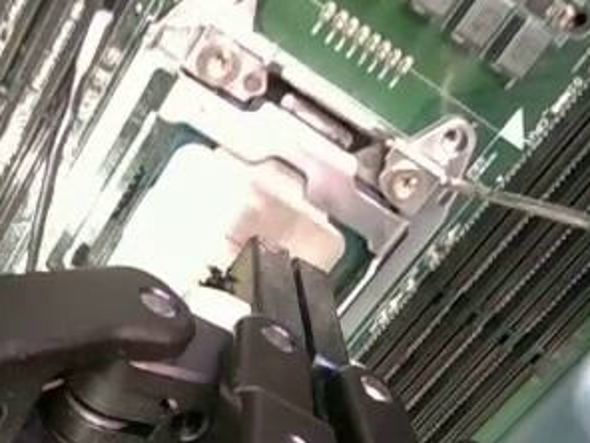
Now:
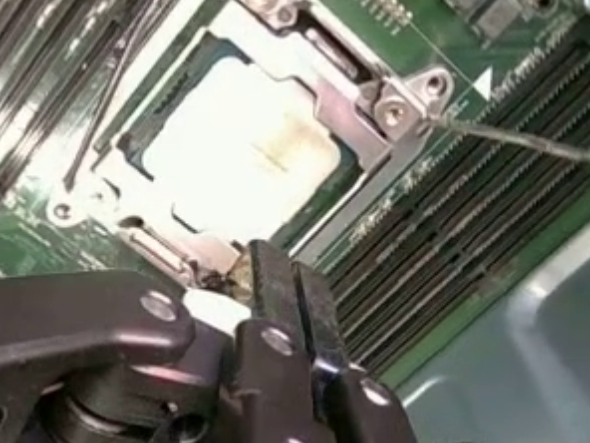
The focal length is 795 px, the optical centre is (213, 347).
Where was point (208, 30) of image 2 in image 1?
[159, 115]
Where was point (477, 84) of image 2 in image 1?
[505, 132]
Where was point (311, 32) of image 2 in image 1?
[288, 100]
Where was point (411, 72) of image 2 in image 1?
[420, 129]
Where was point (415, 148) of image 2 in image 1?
[437, 218]
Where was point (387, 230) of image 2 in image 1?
[415, 318]
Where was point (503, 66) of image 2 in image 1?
[536, 106]
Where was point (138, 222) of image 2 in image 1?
hidden
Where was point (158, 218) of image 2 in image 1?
hidden
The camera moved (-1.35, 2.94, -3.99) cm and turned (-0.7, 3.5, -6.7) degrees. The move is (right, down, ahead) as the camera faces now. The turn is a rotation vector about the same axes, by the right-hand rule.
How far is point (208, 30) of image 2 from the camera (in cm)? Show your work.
Match in image 1: (159, 115)
Lens distortion: small
With the camera's turn undone = (159, 115) rotated by (0.7, -3.5, 6.7) degrees = (138, 96)
Disparity in x = 138 - 208 = -70 px
Pixels from centre = 138 - 213 = -75 px
Depth = (focal length · move right - pixels from centre · move ahead) / disparity = (795 · (-1.35) - (-75) · (-3.99)) / (-70) = (-1073.25 - 299.25) / (-70) = -1372.5 / (-70) = 19.6 cm
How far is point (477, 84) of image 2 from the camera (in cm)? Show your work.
Match in image 1: (505, 132)
Lens distortion: small
With the camera's turn undone = (505, 132) rotated by (0.7, -3.5, 6.7) degrees = (475, 158)
Disparity in y = 158 - 84 = 74 px
Pixels from centre = 158 - 347 = -189 px
Depth = (focal length · move down - pixels from centre · move ahead) / disparity = (795 · 2.94 - (-189) · (-3.99)) / 74 = (2337.3 - 754.11) / 74 = 1583.19 / 74 = 21.4 cm
